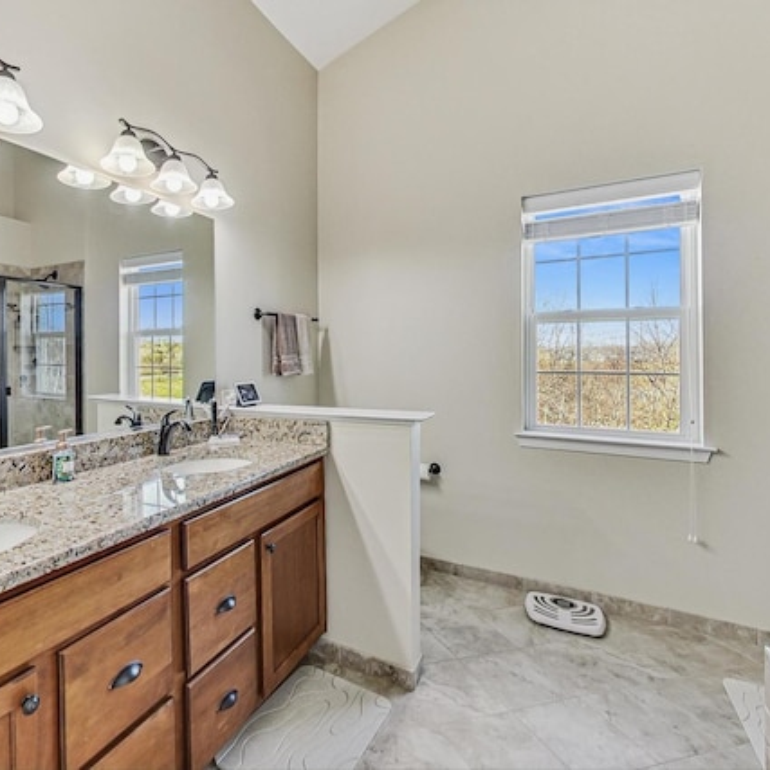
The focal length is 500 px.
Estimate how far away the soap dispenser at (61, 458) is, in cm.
157.7
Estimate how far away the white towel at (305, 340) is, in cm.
297.3
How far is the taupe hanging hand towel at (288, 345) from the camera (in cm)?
280.2
